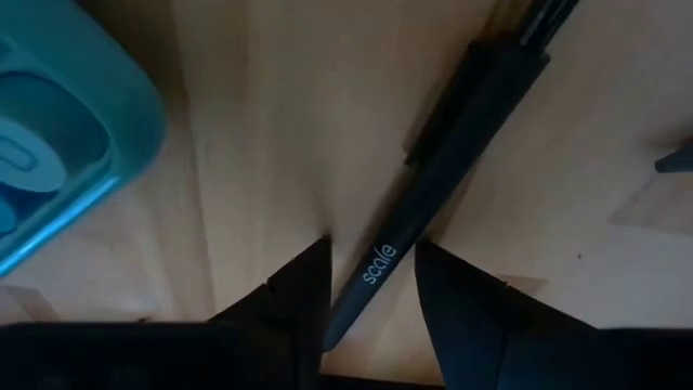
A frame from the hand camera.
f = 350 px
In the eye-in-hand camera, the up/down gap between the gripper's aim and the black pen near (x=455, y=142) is 1.6 inches up.
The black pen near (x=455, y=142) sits 2.9 inches from the camera.
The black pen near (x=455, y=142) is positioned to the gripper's right.
